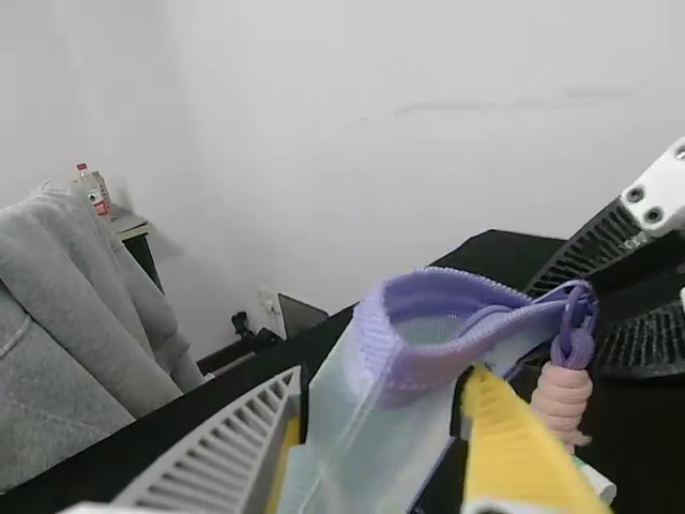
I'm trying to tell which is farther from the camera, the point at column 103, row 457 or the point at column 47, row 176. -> The point at column 47, row 176 is the farther one.
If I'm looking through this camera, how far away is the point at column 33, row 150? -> 1.65 m from the camera.
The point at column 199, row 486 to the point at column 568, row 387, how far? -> I'd say 0.13 m.
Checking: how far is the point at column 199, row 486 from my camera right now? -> Looks like 0.10 m.
